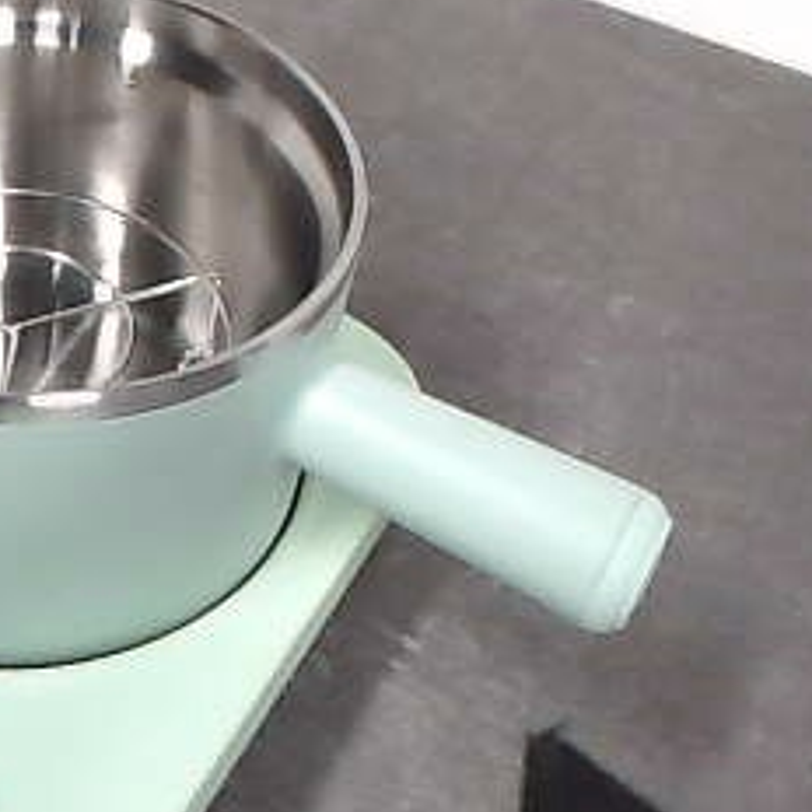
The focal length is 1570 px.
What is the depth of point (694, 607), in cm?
46.4
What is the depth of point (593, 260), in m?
0.576
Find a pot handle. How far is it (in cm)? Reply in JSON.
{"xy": [547, 523], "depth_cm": 32.1}
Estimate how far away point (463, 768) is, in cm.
41.7
